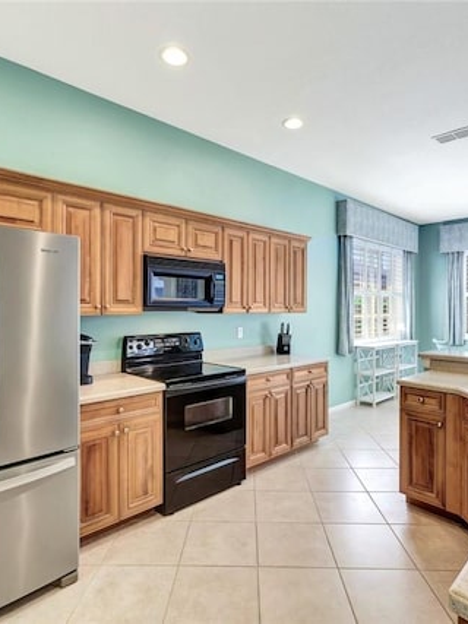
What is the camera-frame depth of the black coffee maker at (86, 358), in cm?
255.1
